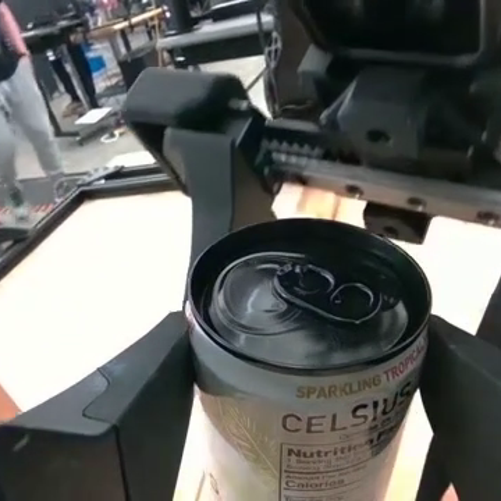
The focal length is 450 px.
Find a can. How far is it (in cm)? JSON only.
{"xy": [308, 294], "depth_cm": 9.7}
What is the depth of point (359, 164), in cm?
14.5
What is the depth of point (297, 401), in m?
0.082
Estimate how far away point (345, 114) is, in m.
0.130
